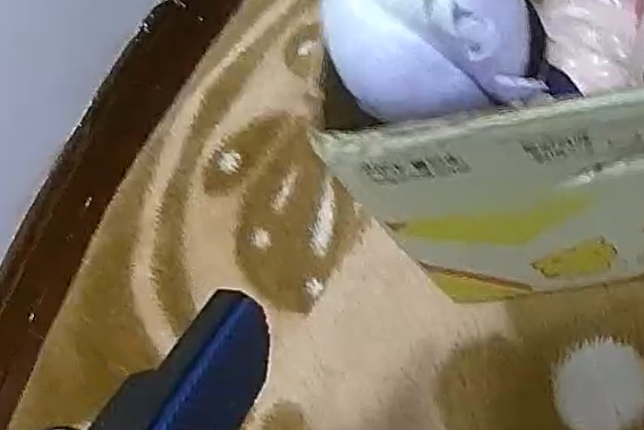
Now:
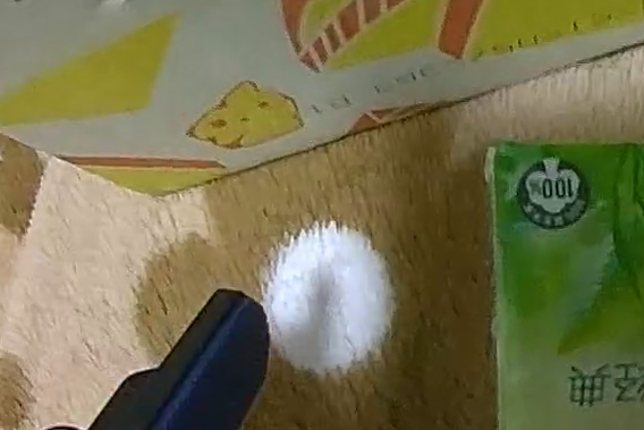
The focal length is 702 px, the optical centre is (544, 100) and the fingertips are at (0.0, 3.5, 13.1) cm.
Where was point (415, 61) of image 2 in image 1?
out of view
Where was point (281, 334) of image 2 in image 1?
[568, 408]
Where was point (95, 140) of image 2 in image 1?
[466, 257]
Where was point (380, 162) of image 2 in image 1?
out of view
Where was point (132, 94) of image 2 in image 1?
[523, 235]
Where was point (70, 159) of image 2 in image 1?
[432, 266]
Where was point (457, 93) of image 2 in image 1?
out of view
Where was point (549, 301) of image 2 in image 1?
out of view
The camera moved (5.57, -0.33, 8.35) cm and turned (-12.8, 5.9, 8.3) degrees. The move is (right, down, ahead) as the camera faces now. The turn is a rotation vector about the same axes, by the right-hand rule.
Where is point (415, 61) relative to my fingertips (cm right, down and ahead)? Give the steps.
Same point in image 1: out of view, so can't triangulate
Depth ≈ 13.7 cm
Right of the camera = (x - centre x) * depth / focal length = (415 - 544) * 13.7 / 702 = -2.5 cm
Down from the camera = (y - centre y) * depth / focal length = (61 - 100) * 13.7 / 702 = -0.8 cm
Offset = (right, down, depth) - fingertips = (-2.5, -0.8, 13.7) - (0.0, 3.5, 13.1) = (-2.5, -4.3, 0.6) cm
Between the fingers? no
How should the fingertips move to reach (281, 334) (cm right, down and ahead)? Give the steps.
Same point in image 1: (568, 408)
Lens distortion: too large to triangulate
Depth ≈ 14.7 cm
Right of the camera ≈ -6.0 cm
Down from the camera ≈ 5.4 cm
Offset = (right, down, depth) - fingertips = (-6.0, 5.4, 14.7) - (0.0, 3.5, 13.1) = (-6.0, 1.9, 1.6) cm
Between the fingers? no
